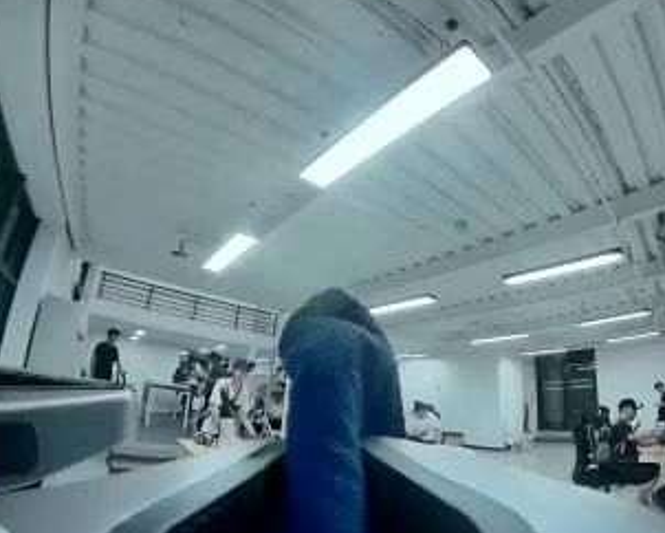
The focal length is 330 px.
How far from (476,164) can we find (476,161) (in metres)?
0.027

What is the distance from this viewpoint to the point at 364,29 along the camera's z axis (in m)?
1.335

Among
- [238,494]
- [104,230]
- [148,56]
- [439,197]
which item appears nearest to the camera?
[238,494]

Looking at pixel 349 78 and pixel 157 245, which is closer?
pixel 349 78

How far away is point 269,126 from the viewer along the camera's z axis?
6.497 ft

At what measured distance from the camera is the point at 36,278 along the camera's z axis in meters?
2.537

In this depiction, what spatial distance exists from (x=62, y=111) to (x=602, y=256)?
13.832 feet

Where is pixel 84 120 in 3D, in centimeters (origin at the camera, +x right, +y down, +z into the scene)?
(-172.4, -103.3, 188.8)

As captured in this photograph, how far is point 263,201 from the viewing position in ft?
9.316

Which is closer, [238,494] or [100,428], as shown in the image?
[238,494]

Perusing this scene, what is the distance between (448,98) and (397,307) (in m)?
3.388

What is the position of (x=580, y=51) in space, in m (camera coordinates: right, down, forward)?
(1.208, -1.058, 1.233)

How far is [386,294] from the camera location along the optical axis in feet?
14.723

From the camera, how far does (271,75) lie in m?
1.620

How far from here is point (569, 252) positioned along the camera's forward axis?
3.218 meters

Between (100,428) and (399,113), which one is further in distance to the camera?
(399,113)

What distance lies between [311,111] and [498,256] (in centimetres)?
230.8

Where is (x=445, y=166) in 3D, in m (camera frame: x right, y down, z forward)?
(0.797, -0.708, 2.214)

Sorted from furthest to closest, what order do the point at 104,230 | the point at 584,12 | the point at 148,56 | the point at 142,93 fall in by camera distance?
the point at 104,230 → the point at 142,93 → the point at 148,56 → the point at 584,12

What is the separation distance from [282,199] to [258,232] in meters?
0.518

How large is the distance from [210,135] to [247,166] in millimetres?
387

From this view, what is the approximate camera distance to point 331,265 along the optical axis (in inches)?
163.14

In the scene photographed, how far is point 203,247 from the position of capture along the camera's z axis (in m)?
3.894
